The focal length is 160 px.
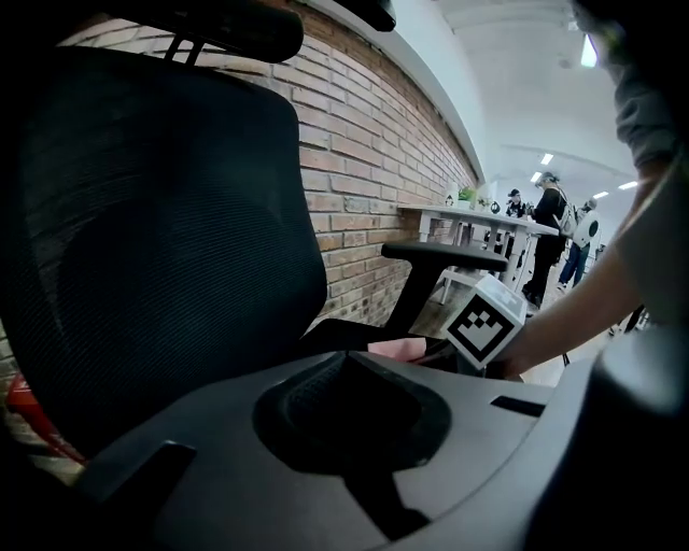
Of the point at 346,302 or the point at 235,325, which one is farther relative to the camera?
the point at 346,302

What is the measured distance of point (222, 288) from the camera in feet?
0.611

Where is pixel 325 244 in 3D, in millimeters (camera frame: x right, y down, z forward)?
(-60, -87, 501)

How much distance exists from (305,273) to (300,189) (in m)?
0.172

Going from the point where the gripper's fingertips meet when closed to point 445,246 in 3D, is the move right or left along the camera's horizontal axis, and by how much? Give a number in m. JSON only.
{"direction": "right", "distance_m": 0.194}

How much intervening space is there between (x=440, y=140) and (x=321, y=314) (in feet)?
4.458

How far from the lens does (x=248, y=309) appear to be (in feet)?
0.719

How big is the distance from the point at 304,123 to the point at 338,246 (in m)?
0.379

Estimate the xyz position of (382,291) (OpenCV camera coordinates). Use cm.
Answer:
(19.5, 9.6, 81.8)

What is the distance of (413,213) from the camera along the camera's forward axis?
32.29 inches

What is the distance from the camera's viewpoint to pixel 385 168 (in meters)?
0.580

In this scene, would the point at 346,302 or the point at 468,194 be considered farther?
the point at 468,194

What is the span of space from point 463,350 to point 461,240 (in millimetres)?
1502

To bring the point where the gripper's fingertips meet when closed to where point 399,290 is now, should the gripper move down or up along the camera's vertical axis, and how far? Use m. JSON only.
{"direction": "down", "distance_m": 0.054}

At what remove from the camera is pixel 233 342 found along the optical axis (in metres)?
0.199

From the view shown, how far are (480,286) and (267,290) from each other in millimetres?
284

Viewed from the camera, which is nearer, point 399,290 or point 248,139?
point 248,139

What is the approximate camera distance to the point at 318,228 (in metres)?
0.465

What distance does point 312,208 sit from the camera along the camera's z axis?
17.07 inches

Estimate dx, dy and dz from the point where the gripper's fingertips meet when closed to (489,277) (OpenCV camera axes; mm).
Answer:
(169, -48, 51)

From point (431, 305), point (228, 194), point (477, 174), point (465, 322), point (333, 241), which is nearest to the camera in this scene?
point (465, 322)

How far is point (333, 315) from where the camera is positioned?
621 mm

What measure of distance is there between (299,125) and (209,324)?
479 millimetres

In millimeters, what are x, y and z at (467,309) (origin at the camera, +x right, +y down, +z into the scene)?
(128, 39, 144)

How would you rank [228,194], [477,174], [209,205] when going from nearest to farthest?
1. [209,205]
2. [228,194]
3. [477,174]

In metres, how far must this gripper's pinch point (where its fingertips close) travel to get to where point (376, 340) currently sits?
0.242

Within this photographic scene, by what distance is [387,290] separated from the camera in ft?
2.788
